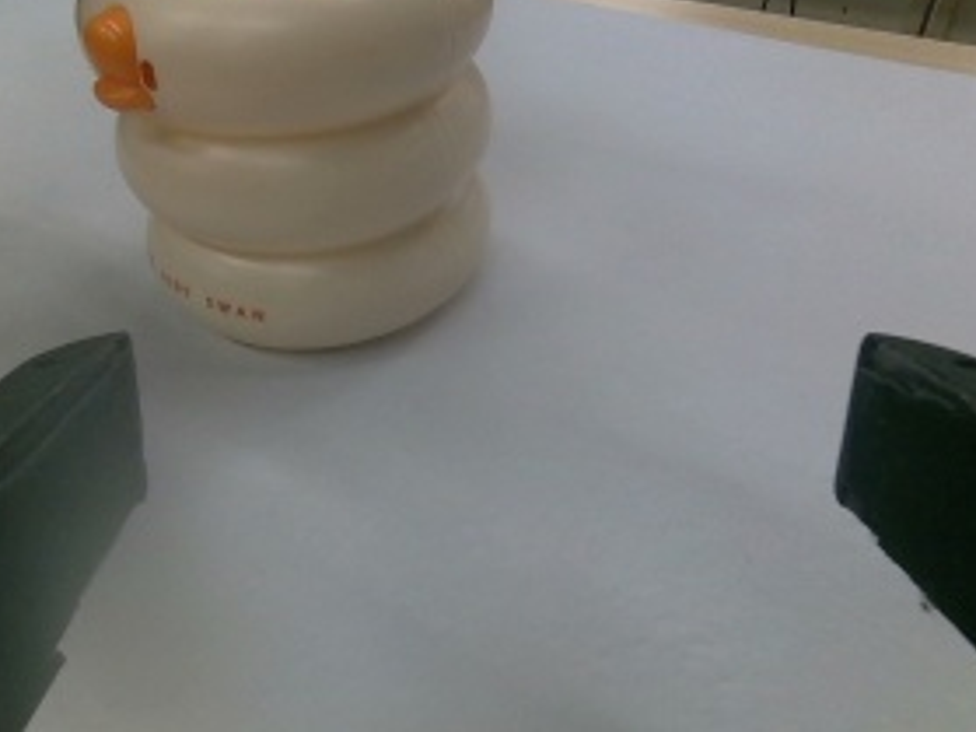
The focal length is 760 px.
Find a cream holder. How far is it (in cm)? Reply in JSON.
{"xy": [292, 85], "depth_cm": 16.0}
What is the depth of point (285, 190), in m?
0.177
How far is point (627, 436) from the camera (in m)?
0.184
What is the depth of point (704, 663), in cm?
14.0
